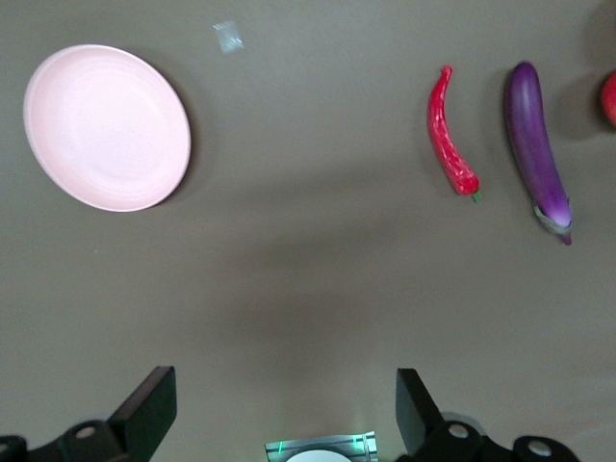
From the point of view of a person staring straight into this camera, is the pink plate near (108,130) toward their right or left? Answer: right
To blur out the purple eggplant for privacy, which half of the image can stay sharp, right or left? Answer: left
